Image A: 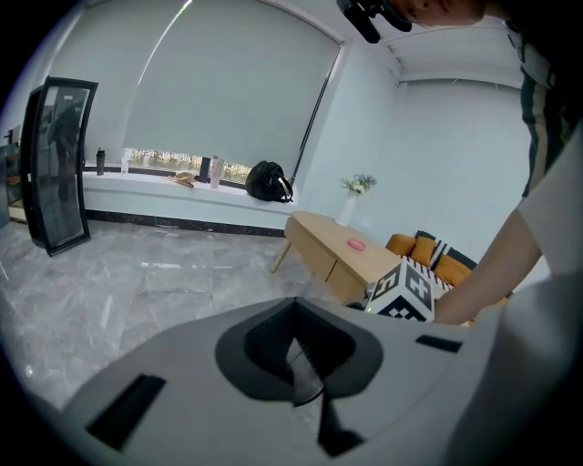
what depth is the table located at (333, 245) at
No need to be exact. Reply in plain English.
Estimated at 50 cm.

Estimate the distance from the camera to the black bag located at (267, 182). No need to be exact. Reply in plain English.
Its depth is about 106 cm.

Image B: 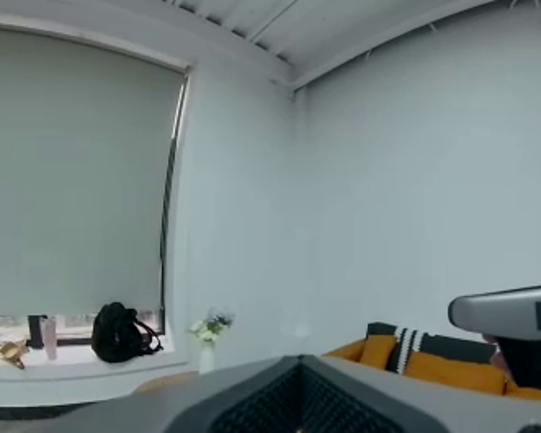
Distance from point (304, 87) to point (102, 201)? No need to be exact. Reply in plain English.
About 202 cm.

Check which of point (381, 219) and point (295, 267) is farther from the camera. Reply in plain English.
Point (295, 267) is more distant.

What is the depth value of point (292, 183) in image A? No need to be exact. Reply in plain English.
Roughly 149 cm.

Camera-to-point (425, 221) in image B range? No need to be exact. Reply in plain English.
It's about 130 cm away.

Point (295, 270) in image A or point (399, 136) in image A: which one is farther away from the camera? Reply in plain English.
Point (399, 136) in image A is the farther one.

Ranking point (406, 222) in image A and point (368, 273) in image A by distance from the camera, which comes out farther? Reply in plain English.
I'd go with point (406, 222) in image A.

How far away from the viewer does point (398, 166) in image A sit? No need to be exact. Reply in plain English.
135 cm.

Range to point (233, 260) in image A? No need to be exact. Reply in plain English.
Close to 90 cm.

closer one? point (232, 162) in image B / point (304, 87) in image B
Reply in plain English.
It's point (232, 162) in image B.

